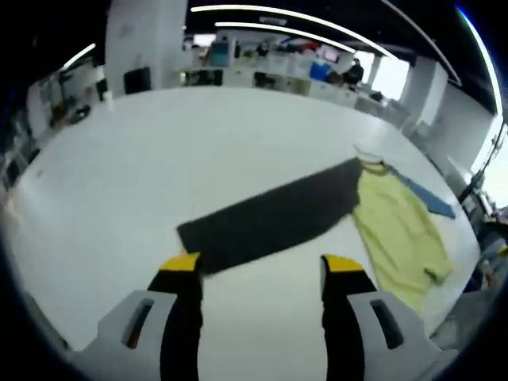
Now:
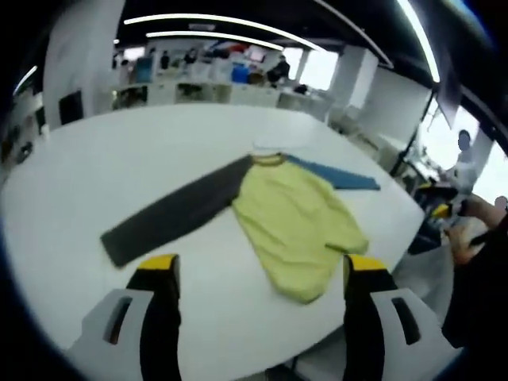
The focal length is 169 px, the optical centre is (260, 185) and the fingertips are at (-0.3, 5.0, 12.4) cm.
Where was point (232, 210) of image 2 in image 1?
[354, 219]
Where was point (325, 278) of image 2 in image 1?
[420, 304]
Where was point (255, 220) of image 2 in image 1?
[374, 233]
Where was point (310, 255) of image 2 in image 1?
[413, 278]
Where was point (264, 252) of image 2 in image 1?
[380, 269]
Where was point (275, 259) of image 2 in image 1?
[388, 278]
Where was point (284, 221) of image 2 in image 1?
[396, 238]
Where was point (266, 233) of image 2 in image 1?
[381, 249]
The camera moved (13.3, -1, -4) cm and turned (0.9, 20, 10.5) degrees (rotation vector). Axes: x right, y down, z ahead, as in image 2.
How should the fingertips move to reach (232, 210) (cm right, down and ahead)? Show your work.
Same point in image 1: (354, 219)
Lens distortion: too large to triangulate
Depth by eye ≈ 35.9 cm
Right of the camera = (x - centre x) × depth / focal length = (232 - 260) × 35.9 / 169 = -5.9 cm
Down from the camera = (y - centre y) × depth / focal length = (210 - 185) × 35.9 / 169 = 5.3 cm
Offset = (right, down, depth) - fingertips = (-5.9, 5.3, 35.9) - (-0.3, 5.0, 12.4) = (-5.6, 0.3, 23.5) cm
Between the fingers? no
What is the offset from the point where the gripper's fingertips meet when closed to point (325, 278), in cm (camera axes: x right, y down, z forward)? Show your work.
Same point in image 1: (420, 304)
Lens distortion: too large to triangulate
Depth by eye ≈ 27.1 cm
Right of the camera ≈ 12.6 cm
Down from the camera ≈ 17.7 cm
Offset = (right, down, depth) - fingertips = (12.6, 17.7, 27.1) - (-0.3, 5.0, 12.4) = (12.9, 12.7, 14.7) cm
Between the fingers? no
